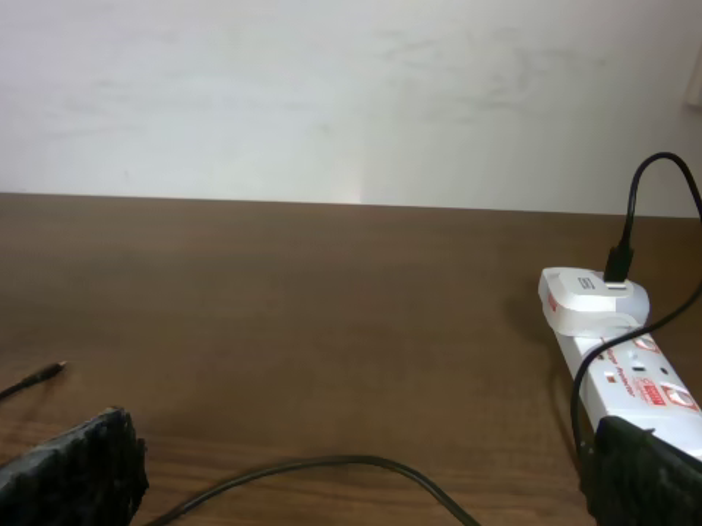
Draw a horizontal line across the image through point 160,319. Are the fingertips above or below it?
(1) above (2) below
2
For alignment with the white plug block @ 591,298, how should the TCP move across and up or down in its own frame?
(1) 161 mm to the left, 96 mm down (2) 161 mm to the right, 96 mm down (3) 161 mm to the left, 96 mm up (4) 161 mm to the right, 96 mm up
2
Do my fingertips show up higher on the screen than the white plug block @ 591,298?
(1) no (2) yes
1
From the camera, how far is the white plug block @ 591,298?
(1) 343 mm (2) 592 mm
1
